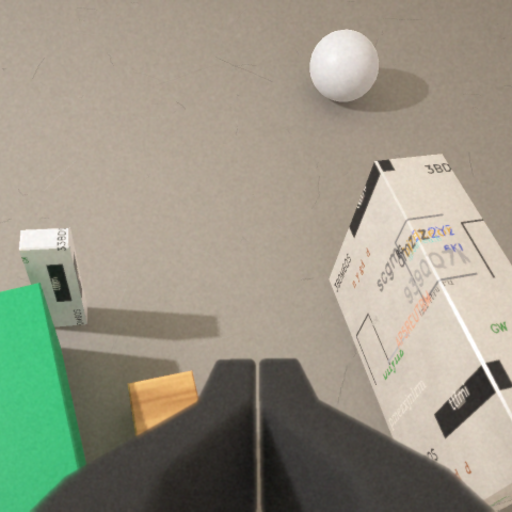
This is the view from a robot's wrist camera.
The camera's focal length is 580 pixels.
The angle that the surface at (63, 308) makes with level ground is 90°.
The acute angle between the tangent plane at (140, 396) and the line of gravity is 90°.
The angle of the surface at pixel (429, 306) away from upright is 0°.
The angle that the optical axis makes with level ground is 53°.
